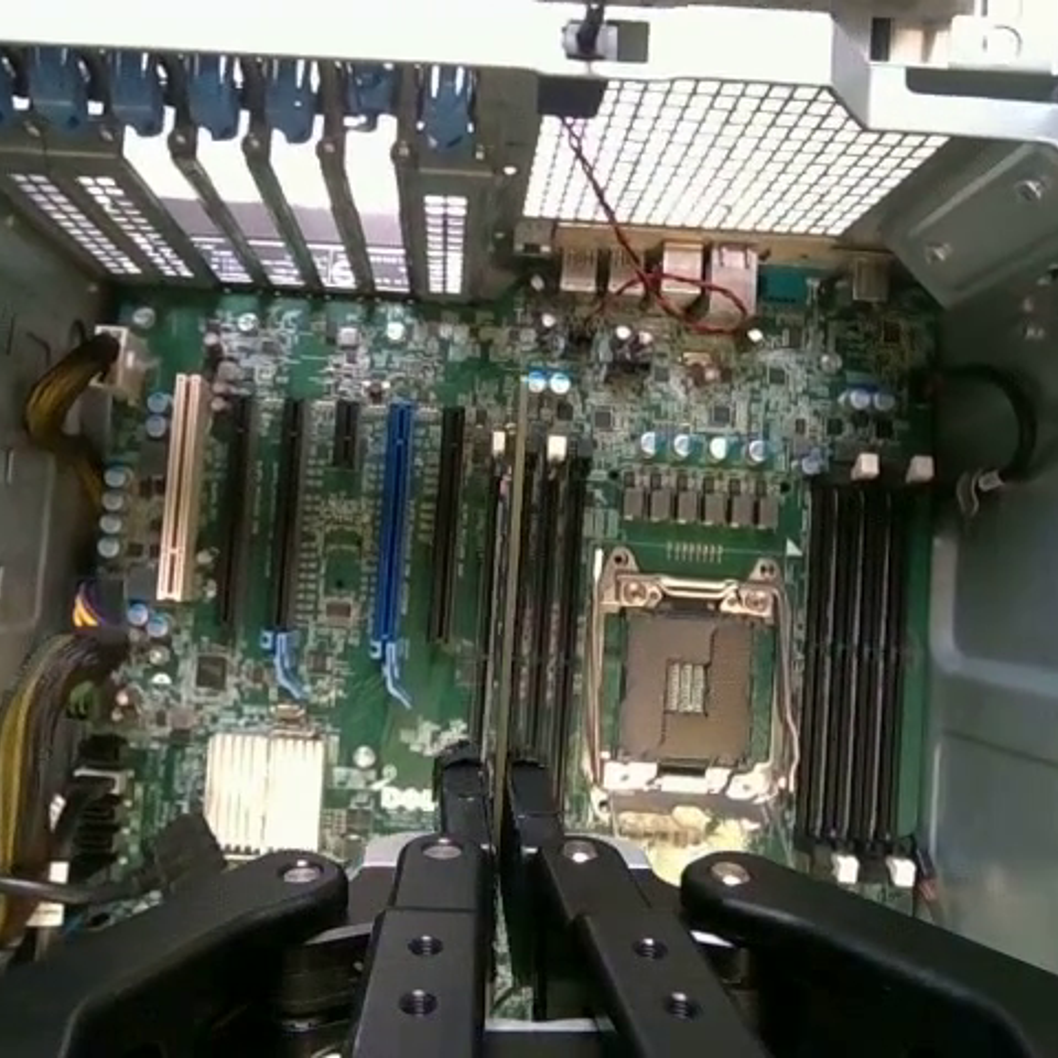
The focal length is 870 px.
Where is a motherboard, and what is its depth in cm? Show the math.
Position in the image: (538, 523)
Opposite edges: (96, 548), (926, 588)
Span in the image = sqrt((926 - 96)**2 + (588 - 548)**2) = 831 px
Physical span ~ 31.8 cm
Depth = focal length * physical span / span in the image = 870 * 31.8 / 831 = 33.3 cm
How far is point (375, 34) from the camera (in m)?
0.191
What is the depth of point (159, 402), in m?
0.334
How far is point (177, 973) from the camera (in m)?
0.084
